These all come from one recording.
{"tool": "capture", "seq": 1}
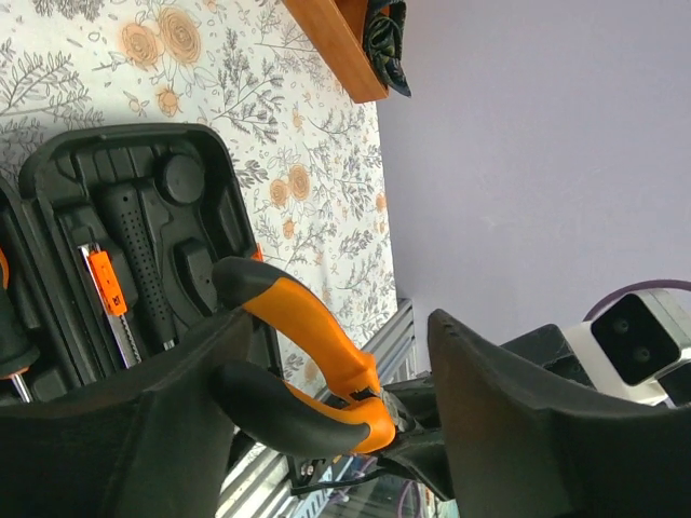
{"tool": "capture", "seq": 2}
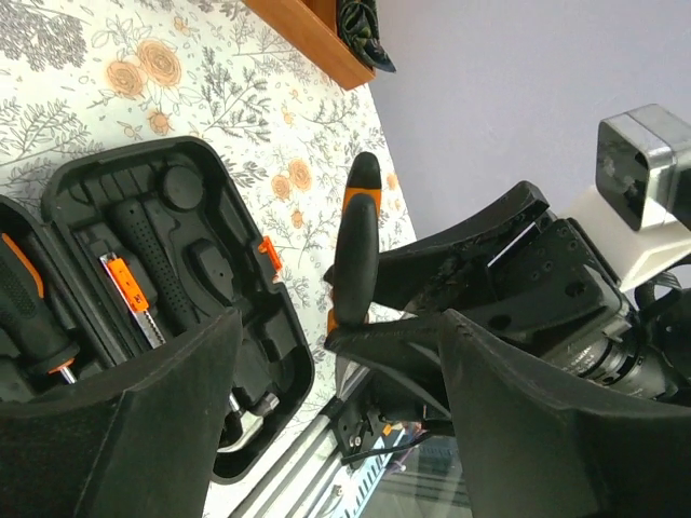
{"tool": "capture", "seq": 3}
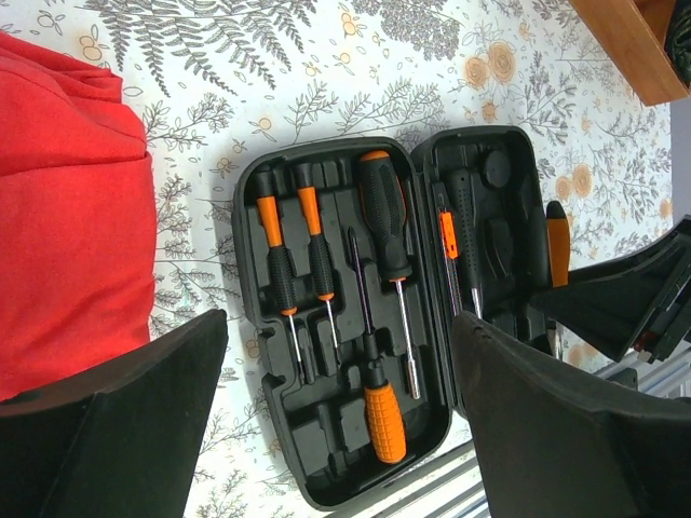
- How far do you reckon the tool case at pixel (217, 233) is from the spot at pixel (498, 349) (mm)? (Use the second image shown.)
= 301
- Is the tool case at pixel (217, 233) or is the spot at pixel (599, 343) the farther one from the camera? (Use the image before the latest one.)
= tool case at pixel (217, 233)
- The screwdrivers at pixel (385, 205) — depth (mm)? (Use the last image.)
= 304
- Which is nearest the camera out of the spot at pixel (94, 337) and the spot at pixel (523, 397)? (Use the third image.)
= spot at pixel (523, 397)
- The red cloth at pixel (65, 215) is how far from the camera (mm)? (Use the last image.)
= 202
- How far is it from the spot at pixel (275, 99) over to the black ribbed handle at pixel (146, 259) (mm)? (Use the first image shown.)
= 233
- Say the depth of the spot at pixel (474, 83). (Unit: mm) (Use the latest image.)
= 395
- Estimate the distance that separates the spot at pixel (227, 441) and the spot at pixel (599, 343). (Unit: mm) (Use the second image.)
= 269
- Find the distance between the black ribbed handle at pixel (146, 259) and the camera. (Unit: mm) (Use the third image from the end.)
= 266
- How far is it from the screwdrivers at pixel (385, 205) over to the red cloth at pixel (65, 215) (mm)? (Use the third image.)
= 195
